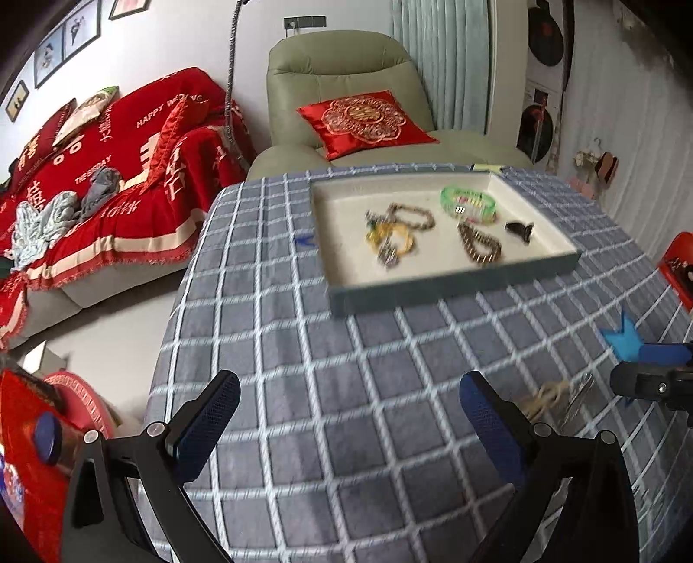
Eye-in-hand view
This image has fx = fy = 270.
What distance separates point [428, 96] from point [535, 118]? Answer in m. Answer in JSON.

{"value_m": 0.757}

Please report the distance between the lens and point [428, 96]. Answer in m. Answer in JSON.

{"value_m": 1.082}

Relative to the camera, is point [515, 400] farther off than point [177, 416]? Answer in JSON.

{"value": true}

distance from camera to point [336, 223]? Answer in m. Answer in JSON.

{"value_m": 0.307}

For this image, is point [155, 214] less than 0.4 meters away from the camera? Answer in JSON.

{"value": false}

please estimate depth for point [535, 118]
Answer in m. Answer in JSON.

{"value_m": 1.090}

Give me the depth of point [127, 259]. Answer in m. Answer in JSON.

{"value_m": 0.731}

